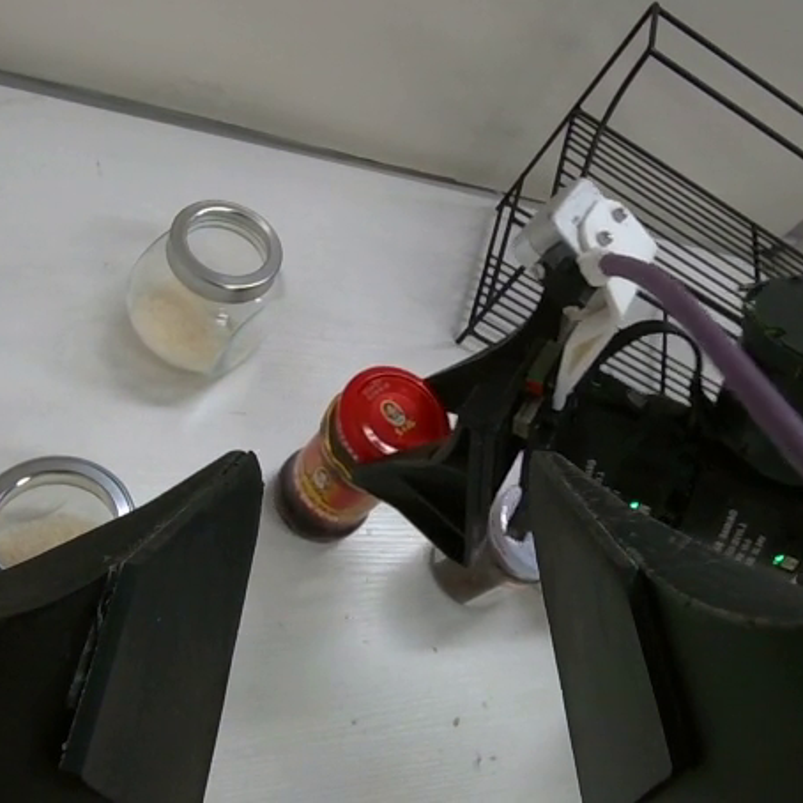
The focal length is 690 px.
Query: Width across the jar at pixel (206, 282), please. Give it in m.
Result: The jar at pixel (206, 282): about 0.082 m.
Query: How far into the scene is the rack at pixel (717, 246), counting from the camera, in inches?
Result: 35.7 in, roughly.
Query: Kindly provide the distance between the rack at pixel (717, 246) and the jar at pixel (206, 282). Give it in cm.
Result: The distance is about 72.9 cm.
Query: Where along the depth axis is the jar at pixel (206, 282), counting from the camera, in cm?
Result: Maybe 40.5 cm.
